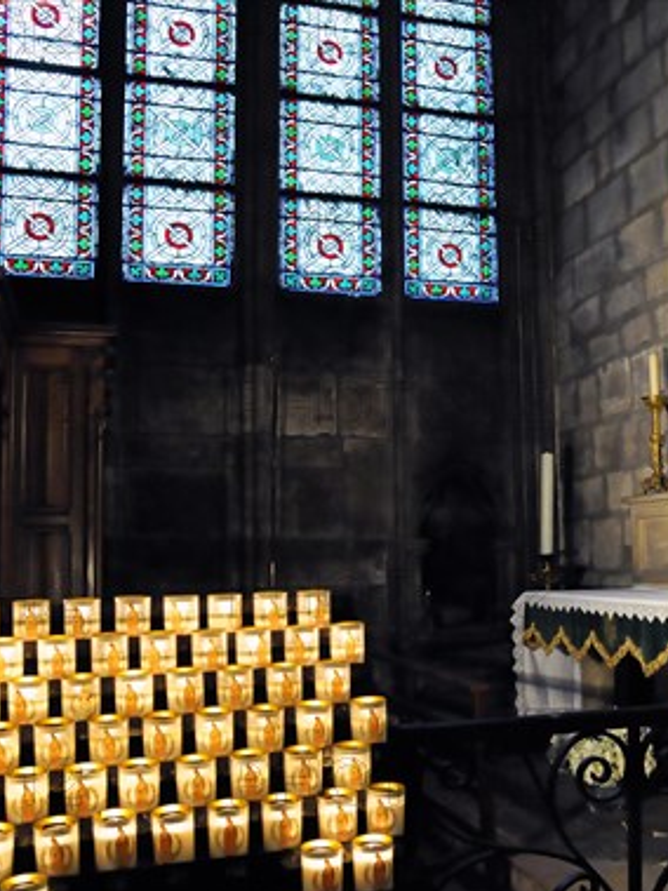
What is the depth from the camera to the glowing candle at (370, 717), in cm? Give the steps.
Edges: (369, 695), (369, 744)
Physical size across the line of sight: about 10.9 cm
Apparent size = 744 - 695 = 49 px
Focal length: about 960 px
Depth = focal length * physical size / apparent size = 960 * 10.9 / 49 = 213.6 cm
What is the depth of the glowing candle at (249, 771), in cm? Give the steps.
Edges: (249, 748), (249, 801)
Physical size across the line of sight: about 11.2 cm
Apparent size = 801 - 748 = 53 px
Depth = focal length * physical size / apparent size = 960 * 11.2 / 53 = 202.9 cm
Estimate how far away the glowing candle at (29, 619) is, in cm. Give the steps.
Edges: (31, 598), (31, 640)
Physical size across the line of sight: about 9.5 cm
Apparent size = 640 - 598 = 42 px
Depth = focal length * physical size / apparent size = 960 * 9.5 / 42 = 217.1 cm
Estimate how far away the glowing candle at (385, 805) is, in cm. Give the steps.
Edges: (385, 781), (385, 834)
Physical size across the line of sight: about 11.1 cm
Apparent size = 834 - 781 = 53 px
Depth = focal length * physical size / apparent size = 960 * 11.1 / 53 = 201.1 cm
